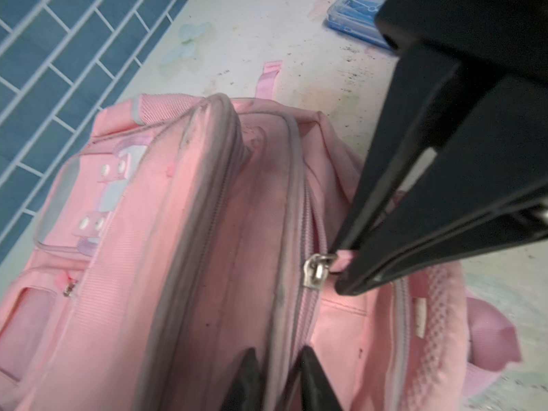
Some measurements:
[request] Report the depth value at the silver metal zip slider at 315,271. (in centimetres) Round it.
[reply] 10 centimetres.
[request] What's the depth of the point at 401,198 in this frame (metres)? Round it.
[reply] 0.06 metres.
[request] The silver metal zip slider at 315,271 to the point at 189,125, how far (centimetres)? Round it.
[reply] 10 centimetres.
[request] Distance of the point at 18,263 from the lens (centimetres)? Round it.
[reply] 36 centimetres.
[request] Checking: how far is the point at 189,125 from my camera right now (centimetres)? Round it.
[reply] 13 centimetres.
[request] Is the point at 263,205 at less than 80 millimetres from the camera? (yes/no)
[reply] No.
